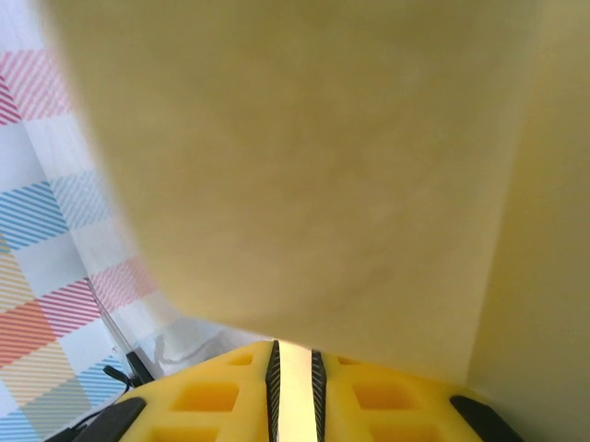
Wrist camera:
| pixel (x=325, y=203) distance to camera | 6.9 cm |
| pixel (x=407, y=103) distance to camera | 5.3 cm |
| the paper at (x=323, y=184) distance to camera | 6.8 cm |
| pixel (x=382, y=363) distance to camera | 7.7 cm |
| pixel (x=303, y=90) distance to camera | 6.3 cm |
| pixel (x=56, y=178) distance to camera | 39.9 cm |
